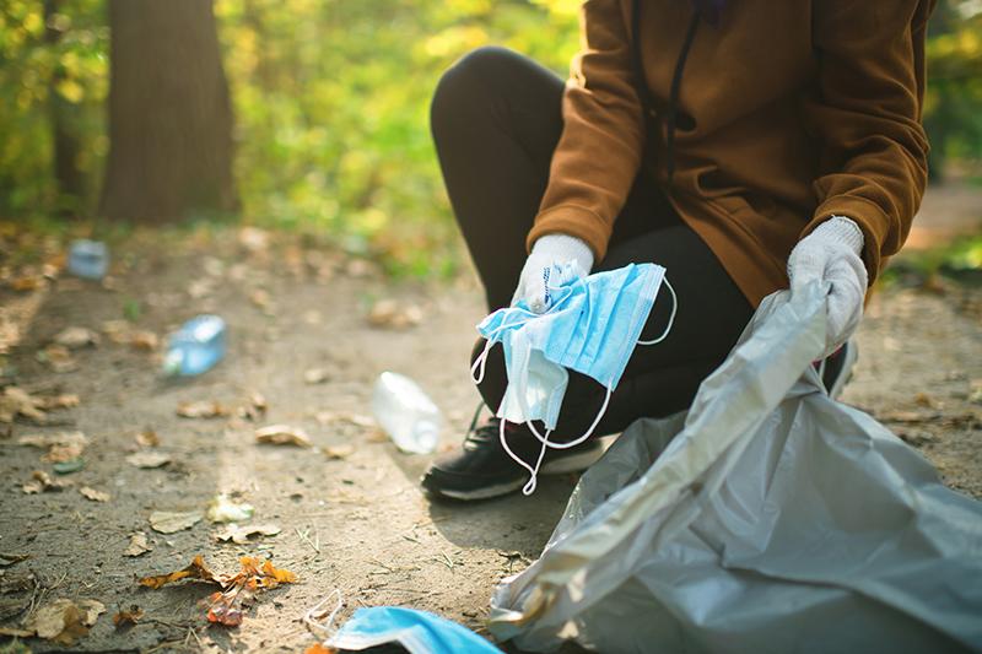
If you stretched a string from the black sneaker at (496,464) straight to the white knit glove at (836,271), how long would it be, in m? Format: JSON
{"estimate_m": 0.44}
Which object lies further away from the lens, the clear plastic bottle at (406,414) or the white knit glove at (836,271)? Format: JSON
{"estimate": "clear plastic bottle"}
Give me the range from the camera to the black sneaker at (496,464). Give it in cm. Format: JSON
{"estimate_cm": 121}
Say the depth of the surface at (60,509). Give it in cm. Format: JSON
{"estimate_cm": 119}
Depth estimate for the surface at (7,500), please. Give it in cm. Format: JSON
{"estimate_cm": 120}
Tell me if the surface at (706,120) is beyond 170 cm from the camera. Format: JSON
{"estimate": false}
